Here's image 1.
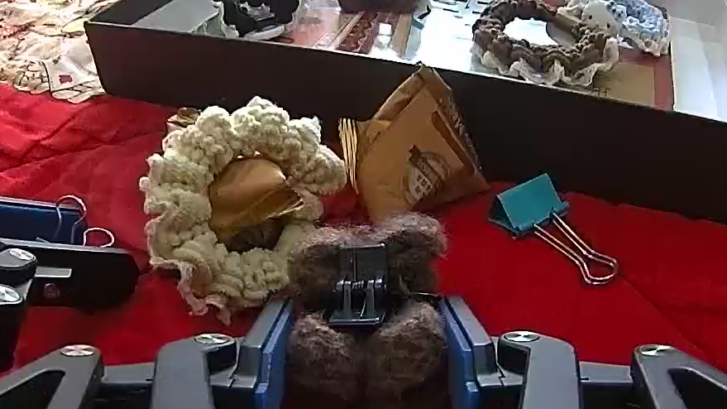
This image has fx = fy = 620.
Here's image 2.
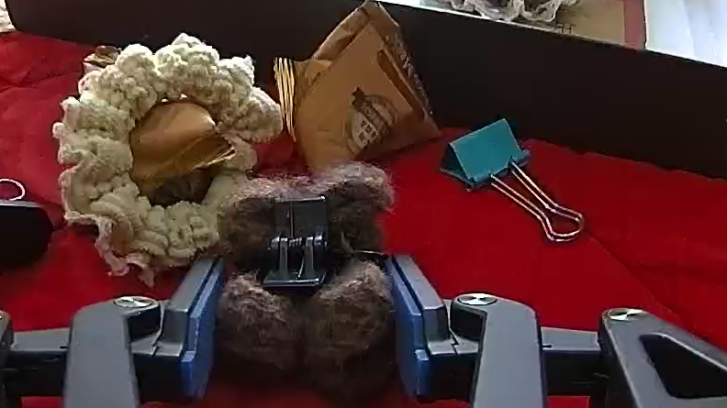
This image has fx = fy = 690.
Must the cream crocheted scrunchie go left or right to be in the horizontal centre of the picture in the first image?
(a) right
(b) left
(a) right
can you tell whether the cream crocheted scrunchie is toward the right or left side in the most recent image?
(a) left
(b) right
(a) left
